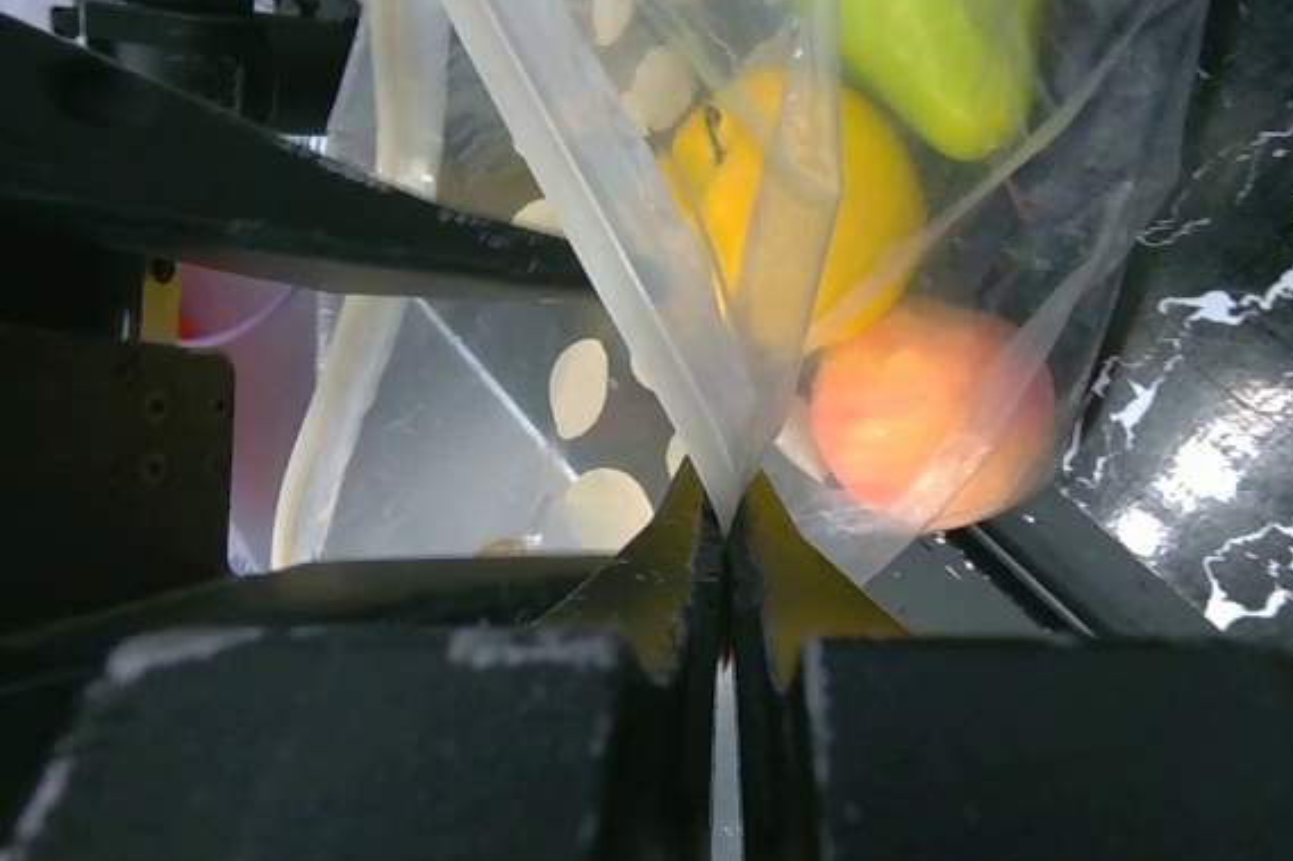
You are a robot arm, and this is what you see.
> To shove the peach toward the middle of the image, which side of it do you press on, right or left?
right
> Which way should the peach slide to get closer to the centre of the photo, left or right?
left
